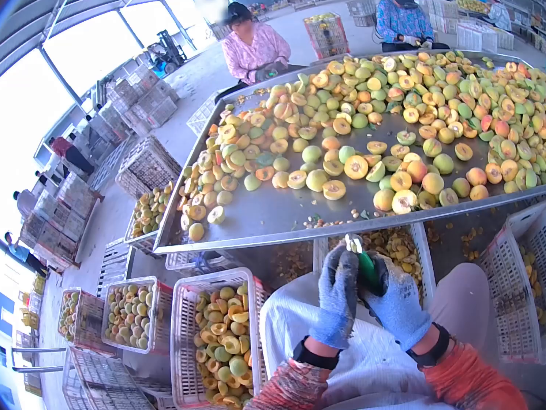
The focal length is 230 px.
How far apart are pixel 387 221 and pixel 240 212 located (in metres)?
0.465

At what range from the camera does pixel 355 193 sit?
0.604 m

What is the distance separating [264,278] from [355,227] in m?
0.600

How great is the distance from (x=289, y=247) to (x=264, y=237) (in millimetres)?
478

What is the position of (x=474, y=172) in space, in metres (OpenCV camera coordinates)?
(0.575, -0.101, 0.447)

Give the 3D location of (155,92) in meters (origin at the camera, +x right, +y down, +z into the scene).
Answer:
(-2.300, -2.148, 3.502)

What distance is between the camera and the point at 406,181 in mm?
499

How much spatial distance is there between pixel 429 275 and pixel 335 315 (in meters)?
0.430

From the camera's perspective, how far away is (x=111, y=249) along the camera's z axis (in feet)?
5.181

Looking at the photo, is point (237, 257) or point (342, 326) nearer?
point (342, 326)

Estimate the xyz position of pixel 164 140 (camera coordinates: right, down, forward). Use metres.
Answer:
(-1.571, -0.926, 2.882)

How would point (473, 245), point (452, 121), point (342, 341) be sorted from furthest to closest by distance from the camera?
point (473, 245)
point (452, 121)
point (342, 341)

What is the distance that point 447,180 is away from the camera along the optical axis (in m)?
0.505

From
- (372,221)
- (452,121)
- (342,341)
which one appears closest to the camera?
(342,341)

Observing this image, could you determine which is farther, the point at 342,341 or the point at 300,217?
the point at 300,217

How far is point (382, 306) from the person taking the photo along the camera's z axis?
0.236 m

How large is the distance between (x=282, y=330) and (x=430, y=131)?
728 mm

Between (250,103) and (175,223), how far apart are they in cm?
86.6

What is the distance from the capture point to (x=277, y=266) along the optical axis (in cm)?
102.3

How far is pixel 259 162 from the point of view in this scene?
0.781m

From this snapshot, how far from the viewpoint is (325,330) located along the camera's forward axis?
25.6cm

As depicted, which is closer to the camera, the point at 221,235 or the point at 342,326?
the point at 342,326

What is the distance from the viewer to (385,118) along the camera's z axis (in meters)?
0.748
